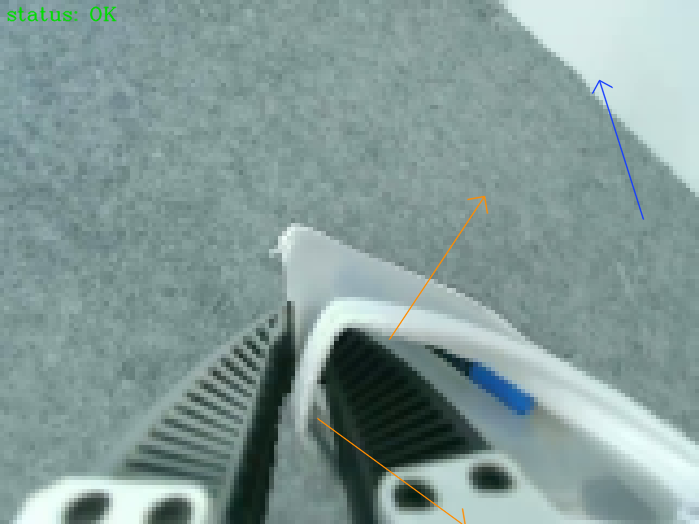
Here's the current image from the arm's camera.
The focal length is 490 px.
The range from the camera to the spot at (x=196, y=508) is 3 inches.
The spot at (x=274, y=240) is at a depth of 11 inches.
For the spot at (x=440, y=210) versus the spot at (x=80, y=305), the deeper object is the spot at (x=440, y=210).
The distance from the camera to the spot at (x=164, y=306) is 10 inches.
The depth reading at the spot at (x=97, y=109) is 11 inches.
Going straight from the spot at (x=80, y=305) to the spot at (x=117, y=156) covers 3 inches.
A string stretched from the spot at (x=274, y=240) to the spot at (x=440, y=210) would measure 4 inches.
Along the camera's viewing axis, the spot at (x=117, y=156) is 11 inches out.
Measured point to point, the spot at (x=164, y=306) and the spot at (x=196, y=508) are 8 inches apart.
